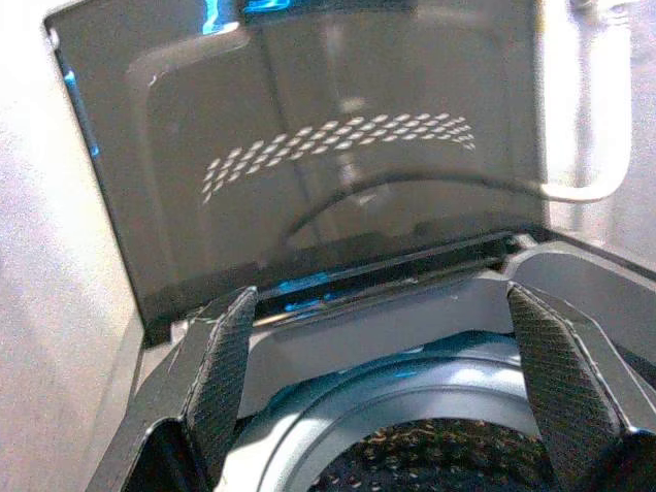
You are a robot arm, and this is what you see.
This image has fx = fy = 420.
The point at column 161, row 326 sits 395 millimeters from the camera.
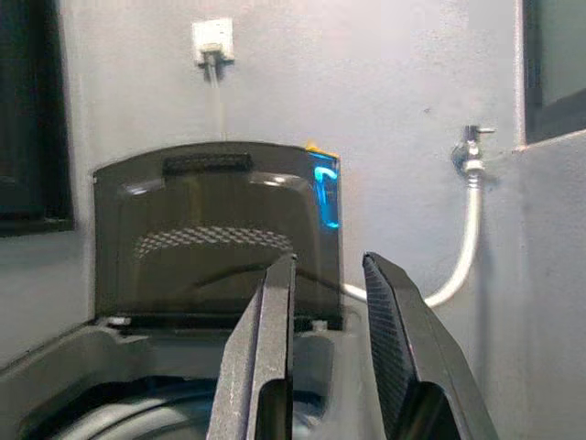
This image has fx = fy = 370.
The point at column 392, row 357 sits 79 millimeters from the camera.
